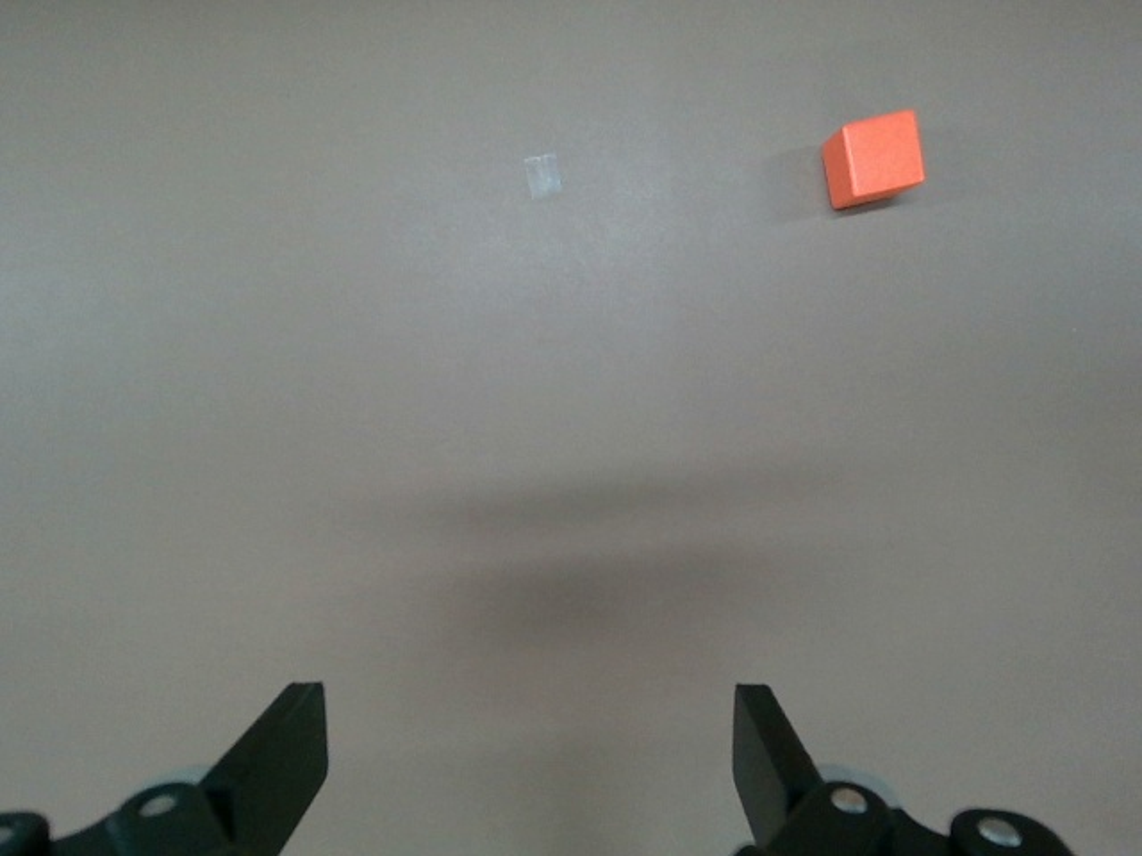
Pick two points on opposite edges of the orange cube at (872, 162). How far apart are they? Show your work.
True size: about 5.4 cm
Edge pixels: (863, 121), (882, 199)
Size in the image = sqrt((882 - 863)^2 + (199 - 121)^2) = 80 px
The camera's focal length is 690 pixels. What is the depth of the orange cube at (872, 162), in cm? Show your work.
Distance = focal length * true size / size in the image = 690 * 5.4 / 80 = 46.6 cm
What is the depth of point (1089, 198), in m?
0.510
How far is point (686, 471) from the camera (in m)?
0.550
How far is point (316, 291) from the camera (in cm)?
54.4
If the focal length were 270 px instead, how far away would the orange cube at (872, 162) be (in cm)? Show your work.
Distance = focal length * true size / size in the image = 270 * 5.4 / 80 = 18.2 cm
